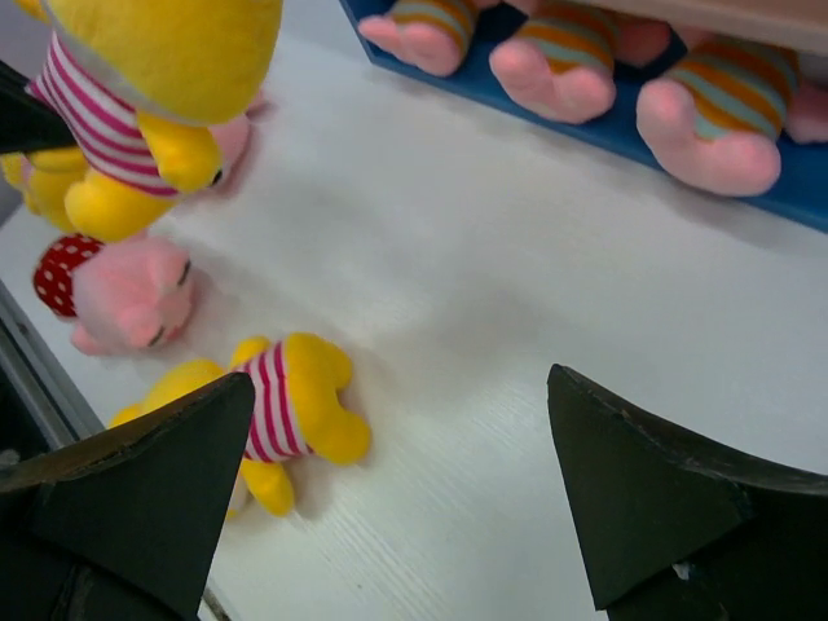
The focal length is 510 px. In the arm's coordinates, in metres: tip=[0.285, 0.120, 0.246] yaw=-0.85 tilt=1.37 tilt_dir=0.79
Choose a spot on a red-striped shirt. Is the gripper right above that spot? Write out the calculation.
Red-striped shirt: pixel (101, 122)
Where the gripper would land: (516, 492)
Error right in the image ~ -0.144 m
Error up in the image ~ 0.140 m
Image right, in the arm's axes = (cos(yaw), sin(yaw)) = (cos(-0.85), sin(-0.85)) = (0.660, -0.751)
Image up, in the arm's axes = (-sin(yaw), cos(yaw)) = (0.751, 0.660)
Move = error right * image right + error up * image up = -0.144 * (0.660, -0.751) + 0.140 * (0.751, 0.660) = (0.010, 0.201) m
Target = tip + move = (0.285, 0.120) + (0.010, 0.201) = (0.295, 0.321) m
Length of the move = sqrt(0.010**2 + 0.201**2) = 0.201 m
Lined up (within 0.02 m)? 0.201 >= 0.02, so no
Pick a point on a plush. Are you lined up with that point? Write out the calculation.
Plush: pixel (300, 371)
Where the gripper would land: (516, 492)
Error right in the image ~ -0.121 m
Error up in the image ~ 0.071 m
Image right, in the arm's axes = (cos(yaw), sin(yaw)) = (cos(-0.85), sin(-0.85)) = (0.660, -0.751)
Image up, in the arm's axes = (-sin(yaw), cos(yaw)) = (0.751, 0.660)
Move = error right * image right + error up * image up = -0.121 * (0.660, -0.751) + 0.071 * (0.751, 0.660) = (-0.027, 0.138) m
Target = tip + move = (0.285, 0.120) + (-0.027, 0.138) = (0.258, 0.258) m
Length of the move = sqrt((-0.027)**2 + 0.138**2) = 0.141 m
Lined up (within 0.02 m)? 0.141 >= 0.02, so no
